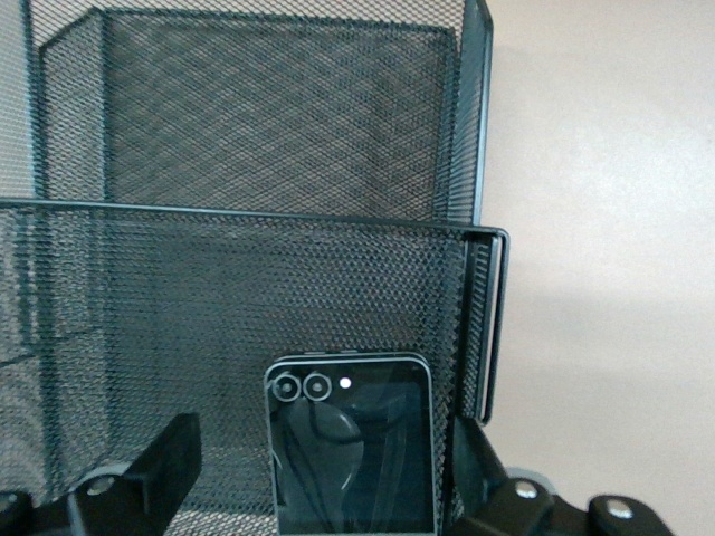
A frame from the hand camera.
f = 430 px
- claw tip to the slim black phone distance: 0.9 in
